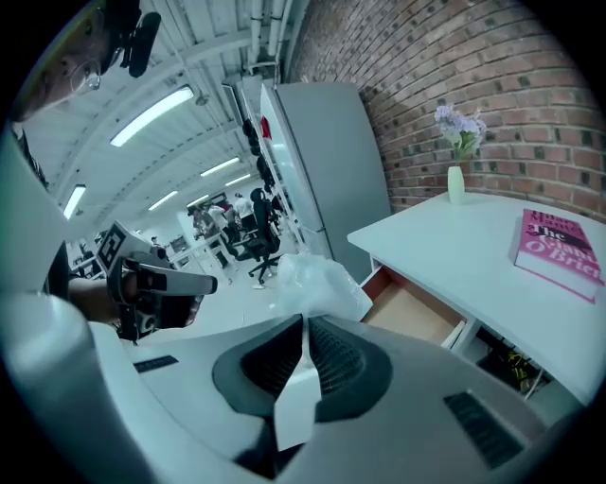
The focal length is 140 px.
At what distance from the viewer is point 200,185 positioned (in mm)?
3398

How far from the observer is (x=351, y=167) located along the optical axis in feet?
2.47

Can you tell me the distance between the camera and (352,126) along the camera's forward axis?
0.69 meters

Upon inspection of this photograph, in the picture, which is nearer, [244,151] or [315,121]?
[315,121]

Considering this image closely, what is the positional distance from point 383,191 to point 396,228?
61.4 cm

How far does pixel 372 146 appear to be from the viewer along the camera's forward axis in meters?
0.75

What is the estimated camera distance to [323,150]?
0.69 m

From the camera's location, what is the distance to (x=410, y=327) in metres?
0.33

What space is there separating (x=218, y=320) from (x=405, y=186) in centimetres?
234.4

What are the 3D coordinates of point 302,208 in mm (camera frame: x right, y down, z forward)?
(0, -219, 915)

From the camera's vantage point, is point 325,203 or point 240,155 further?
point 240,155

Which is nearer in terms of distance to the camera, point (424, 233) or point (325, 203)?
point (424, 233)

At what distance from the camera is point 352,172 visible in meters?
0.76

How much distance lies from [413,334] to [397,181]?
908mm

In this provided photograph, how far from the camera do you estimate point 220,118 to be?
208.2 centimetres

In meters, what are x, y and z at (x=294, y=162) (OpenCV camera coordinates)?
(-0.038, -0.406, 0.667)

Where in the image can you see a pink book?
(557,249)

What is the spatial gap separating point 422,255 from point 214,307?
7.764ft
